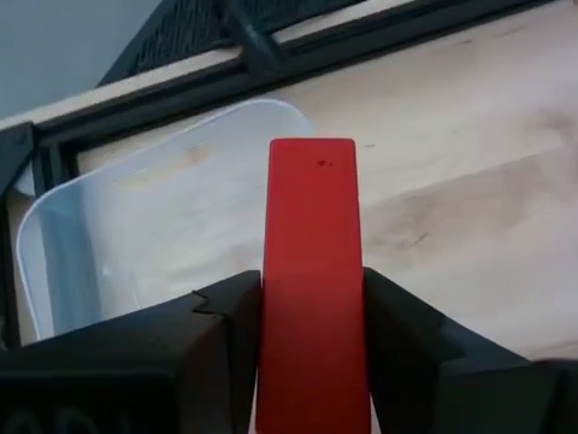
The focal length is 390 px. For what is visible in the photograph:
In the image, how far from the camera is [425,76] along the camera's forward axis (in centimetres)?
26.4

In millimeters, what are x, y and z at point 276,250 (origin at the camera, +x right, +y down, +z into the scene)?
(-3, 8, 99)

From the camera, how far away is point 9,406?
0.034 metres

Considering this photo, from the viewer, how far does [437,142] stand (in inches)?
9.88

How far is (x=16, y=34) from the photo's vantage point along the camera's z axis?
0.330 m

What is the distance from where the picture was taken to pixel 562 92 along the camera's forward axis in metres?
0.255

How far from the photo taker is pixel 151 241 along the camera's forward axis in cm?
24.4

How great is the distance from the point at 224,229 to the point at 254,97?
95 mm

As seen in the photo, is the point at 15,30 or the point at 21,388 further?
the point at 15,30

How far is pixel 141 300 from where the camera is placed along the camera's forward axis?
23.4 centimetres

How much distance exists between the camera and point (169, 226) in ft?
0.808

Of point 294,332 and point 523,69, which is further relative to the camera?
point 523,69

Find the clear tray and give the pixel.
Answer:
(140, 229)

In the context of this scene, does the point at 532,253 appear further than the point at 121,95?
No

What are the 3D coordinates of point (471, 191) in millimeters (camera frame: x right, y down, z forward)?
(110, -16, 241)

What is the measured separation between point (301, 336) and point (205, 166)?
0.613 ft

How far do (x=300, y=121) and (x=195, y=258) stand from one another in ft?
0.370

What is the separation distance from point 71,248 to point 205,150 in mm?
106
